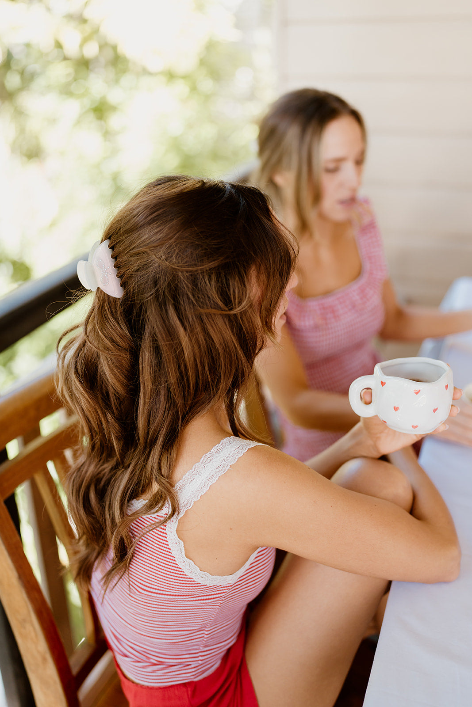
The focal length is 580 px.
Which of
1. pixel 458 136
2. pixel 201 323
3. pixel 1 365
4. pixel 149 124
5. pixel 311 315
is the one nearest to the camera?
pixel 201 323

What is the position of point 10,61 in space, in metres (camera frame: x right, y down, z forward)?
(-1.63, -2.11, 4.15)

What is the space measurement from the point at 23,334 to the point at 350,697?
0.88m

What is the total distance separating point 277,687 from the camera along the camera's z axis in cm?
87

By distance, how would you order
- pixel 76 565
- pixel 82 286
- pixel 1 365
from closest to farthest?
pixel 76 565, pixel 82 286, pixel 1 365

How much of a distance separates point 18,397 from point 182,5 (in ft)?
14.7

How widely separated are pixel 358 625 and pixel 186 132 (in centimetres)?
477

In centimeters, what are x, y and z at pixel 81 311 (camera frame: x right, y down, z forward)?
(-24, -6, 88)

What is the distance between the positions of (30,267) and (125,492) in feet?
12.7

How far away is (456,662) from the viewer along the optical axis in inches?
25.8

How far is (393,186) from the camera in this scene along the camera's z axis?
227 cm

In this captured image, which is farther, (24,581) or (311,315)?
(311,315)

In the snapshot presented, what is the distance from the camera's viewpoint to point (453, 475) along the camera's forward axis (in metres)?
0.96

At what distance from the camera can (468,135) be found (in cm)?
209

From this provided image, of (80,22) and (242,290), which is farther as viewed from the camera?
(80,22)

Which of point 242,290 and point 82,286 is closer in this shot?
point 242,290

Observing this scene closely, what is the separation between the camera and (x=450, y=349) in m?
1.38

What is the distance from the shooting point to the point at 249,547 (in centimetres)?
77

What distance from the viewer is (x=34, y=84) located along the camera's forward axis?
4.31 metres

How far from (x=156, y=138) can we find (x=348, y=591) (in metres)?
4.69

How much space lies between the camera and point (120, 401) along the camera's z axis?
79 cm

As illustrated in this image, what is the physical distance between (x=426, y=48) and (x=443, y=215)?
60 centimetres

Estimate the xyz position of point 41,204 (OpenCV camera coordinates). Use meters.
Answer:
(-1.47, -1.13, 4.34)
